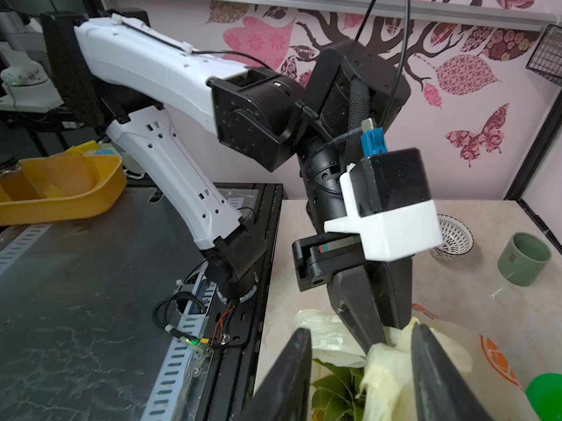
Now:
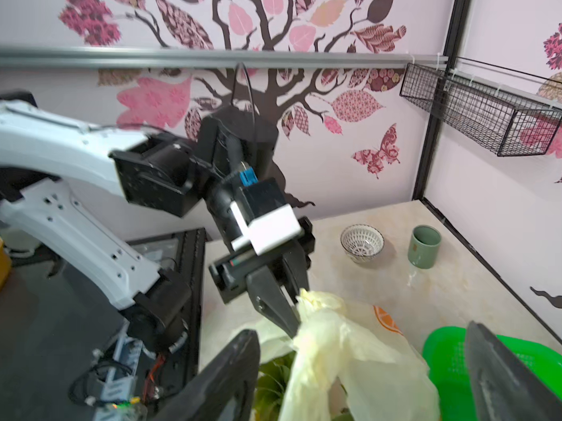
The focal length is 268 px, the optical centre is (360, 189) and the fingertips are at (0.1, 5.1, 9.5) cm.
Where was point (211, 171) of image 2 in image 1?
[315, 123]
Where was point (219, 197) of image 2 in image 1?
[317, 157]
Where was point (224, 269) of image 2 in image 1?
[310, 254]
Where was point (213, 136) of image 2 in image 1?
[330, 78]
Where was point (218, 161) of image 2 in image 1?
[328, 113]
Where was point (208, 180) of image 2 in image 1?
[306, 132]
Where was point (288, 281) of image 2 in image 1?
[381, 288]
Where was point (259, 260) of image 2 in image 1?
[357, 256]
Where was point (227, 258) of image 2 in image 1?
[317, 240]
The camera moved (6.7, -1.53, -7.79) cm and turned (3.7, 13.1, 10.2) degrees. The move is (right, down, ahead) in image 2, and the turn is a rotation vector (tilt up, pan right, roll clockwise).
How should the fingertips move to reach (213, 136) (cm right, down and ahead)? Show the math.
Same point in image 1: (330, 78)
Lens distortion: small
Without the rotation = (330, 78) rotated by (-3.7, -13.1, -10.2) degrees = (248, 104)
Parallax in x = 248 − 213 = 35 px
Pixels from centre = 248 − 360 = -112 px
Depth = (focal length × move right − pixels from centre × move ahead) ÷ parallax = (268 × 6.7 − (-112) × (-7.79)) ÷ 35 = (1795.6 − 872.48) ÷ 35 = 923.12 ÷ 35 = 26.4 cm
Right of the camera ≈ -14.5 cm
Down from the camera ≈ -4.9 cm
From the fingertips = (right, down, depth) − fingertips = (-14.5, -4.9, 26.4) − (0.1, 5.1, 9.5) = (-14.6, -10.0, 16.9) cm
Between the fingers? no
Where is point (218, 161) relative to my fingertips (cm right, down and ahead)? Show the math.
Same point in image 1: (328, 113)
Lens distortion: small
Without the rotation = (328, 113) rotated by (-3.7, -13.1, -10.2) degrees = (252, 140)
Parallax in x = 252 − 218 = 34 px
Pixels from centre = 252 − 360 = -108 px
Depth = (focal length × move right − pixels from centre × move ahead) ÷ parallax = (268 × 6.7 − (-108) × (-7.79)) ÷ 34 = (1795.6 − 841.32) ÷ 34 = 954.28 ÷ 34 = 28.1 cm
Right of the camera ≈ -14.9 cm
Down from the camera ≈ -2.7 cm
From the fingertips = (right, down, depth) − fingertips = (-14.9, -2.7, 28.1) − (0.1, 5.1, 9.5) = (-15.0, -7.8, 18.6) cm
Between the fingers? no
